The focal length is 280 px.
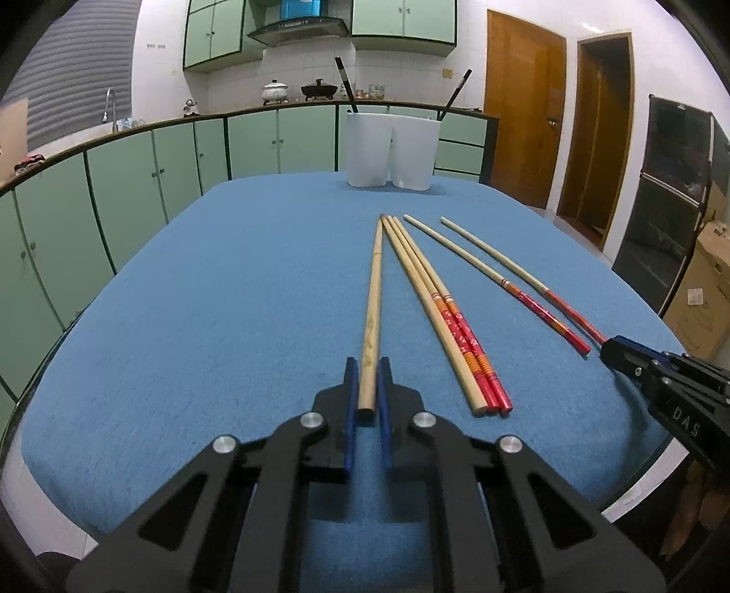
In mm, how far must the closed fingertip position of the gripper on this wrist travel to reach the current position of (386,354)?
19

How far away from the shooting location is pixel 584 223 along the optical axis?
7.382ft

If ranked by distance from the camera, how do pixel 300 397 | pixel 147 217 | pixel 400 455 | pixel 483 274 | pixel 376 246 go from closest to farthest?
1. pixel 400 455
2. pixel 300 397
3. pixel 483 274
4. pixel 376 246
5. pixel 147 217

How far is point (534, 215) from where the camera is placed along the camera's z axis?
1.299 feet

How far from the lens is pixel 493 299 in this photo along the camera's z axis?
0.623ft

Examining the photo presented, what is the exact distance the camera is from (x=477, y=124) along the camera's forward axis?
1.666 m

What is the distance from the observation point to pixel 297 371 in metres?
0.134

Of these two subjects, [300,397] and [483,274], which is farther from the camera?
[483,274]

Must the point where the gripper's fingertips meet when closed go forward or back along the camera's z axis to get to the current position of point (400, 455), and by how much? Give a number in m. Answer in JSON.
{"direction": "back", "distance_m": 0.061}

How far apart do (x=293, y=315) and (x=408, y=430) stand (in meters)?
0.111

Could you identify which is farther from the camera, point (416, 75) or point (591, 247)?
point (416, 75)

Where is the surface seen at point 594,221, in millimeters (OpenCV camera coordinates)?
(2535, -864, 2270)

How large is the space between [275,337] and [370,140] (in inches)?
13.94

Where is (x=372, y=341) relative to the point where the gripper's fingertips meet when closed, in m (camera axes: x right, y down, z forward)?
(0.003, -0.012, 0.015)

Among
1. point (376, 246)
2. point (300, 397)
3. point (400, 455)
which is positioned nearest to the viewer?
point (400, 455)

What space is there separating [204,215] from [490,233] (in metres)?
0.368

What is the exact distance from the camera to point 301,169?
2.001 meters

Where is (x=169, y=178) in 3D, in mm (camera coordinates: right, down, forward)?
(-1213, -740, 1289)

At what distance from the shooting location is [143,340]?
139mm

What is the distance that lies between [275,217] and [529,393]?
30.1cm

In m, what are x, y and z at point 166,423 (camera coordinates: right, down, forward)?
(-0.096, 0.060, 0.099)

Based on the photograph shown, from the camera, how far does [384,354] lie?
0.146 m

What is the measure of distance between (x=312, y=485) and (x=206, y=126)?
2294 mm

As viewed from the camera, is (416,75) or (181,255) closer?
(181,255)

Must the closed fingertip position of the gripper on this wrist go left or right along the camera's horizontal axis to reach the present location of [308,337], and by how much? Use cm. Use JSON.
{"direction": "left", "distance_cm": 3.3}

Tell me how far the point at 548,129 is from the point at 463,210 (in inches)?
110.90

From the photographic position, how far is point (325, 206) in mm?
341
